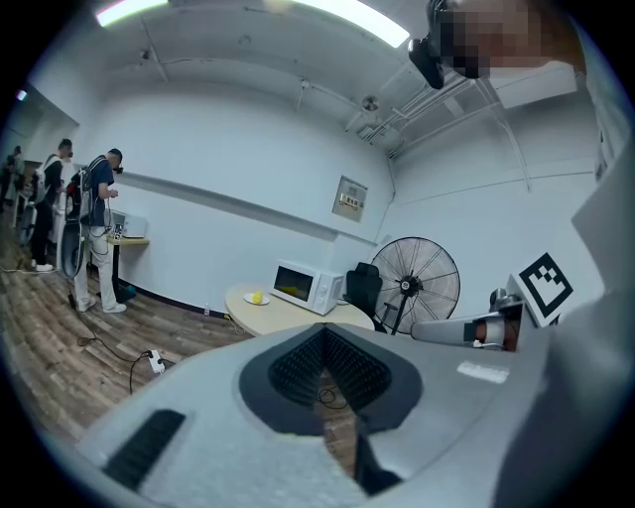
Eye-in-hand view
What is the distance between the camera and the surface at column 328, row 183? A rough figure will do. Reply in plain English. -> Looks like 183 centimetres.
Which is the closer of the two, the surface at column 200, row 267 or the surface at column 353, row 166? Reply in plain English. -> The surface at column 200, row 267 is closer to the camera.
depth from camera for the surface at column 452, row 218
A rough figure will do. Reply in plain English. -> It's roughly 128 centimetres from the lens.
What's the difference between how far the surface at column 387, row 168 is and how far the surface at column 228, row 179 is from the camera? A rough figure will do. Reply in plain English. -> It's 73 centimetres farther away.
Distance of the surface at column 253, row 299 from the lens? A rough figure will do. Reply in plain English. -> Roughly 77 centimetres.
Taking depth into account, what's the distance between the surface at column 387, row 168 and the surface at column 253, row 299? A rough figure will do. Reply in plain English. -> That's roughly 260 centimetres.
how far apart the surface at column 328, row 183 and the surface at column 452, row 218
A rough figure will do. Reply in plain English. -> They're about 152 centimetres apart.
